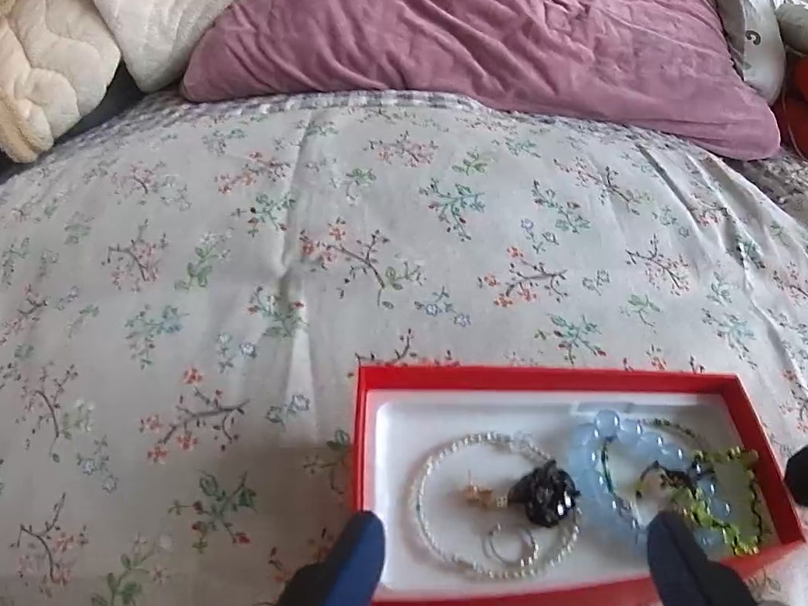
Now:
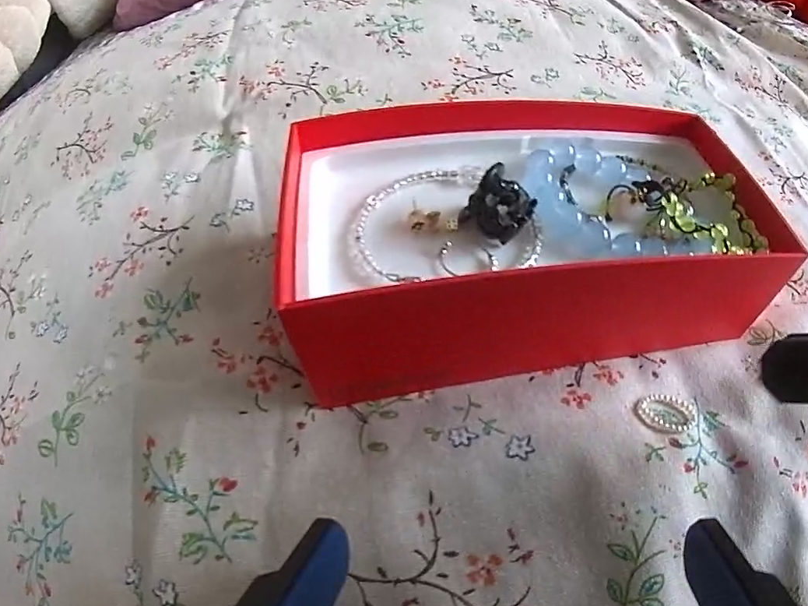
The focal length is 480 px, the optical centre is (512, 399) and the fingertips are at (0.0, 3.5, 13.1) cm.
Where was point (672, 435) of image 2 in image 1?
out of view
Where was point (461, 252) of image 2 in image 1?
[509, 534]
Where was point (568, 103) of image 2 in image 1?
[618, 370]
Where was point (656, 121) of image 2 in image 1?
[695, 382]
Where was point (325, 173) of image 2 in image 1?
[389, 419]
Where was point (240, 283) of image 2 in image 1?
[296, 493]
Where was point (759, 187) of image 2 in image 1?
[776, 459]
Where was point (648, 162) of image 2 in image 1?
[682, 425]
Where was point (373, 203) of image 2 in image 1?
[432, 466]
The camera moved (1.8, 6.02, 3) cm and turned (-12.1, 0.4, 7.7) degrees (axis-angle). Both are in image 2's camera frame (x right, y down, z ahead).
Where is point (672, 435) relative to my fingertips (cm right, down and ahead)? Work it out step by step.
Match in image 1: out of view, so can't triangulate
Depth ≈ 16.5 cm
Right of the camera ≈ 5.7 cm
Down from the camera ≈ 1.3 cm
From the fingertips = (right, down, depth) − fingertips = (5.7, 1.3, 16.5) − (0.0, 3.5, 13.1) = (5.7, -2.2, 3.4) cm
Is that point where the fingertips would close? no
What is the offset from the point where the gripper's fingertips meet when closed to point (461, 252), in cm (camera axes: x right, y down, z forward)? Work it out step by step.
Match in image 1: (509, 534)
Lens distortion: small
With the camera's turn undone = (509, 534) rotated by (12.1, -0.4, -7.7) degrees = (517, 429)
Shift in y = 429 − 252 = 177 px
Pixels from centre = 429 − 399 = 30 px
Depth = (focal length × move down − pixels from centre × move ahead) / shift = (480 × 6.02 − 30 × 3) / 177 = (2889.6 − 90) / 177 = 2799.6 / 177 = 15.8 cm
Right of the camera ≈ -1.7 cm
Down from the camera ≈ -5.0 cm
From the fingertips = (right, down, depth) − fingertips = (-1.7, -5.0, 15.8) − (0.0, 3.5, 13.1) = (-1.7, -8.5, 2.7) cm
Is that point where the fingertips would close? no
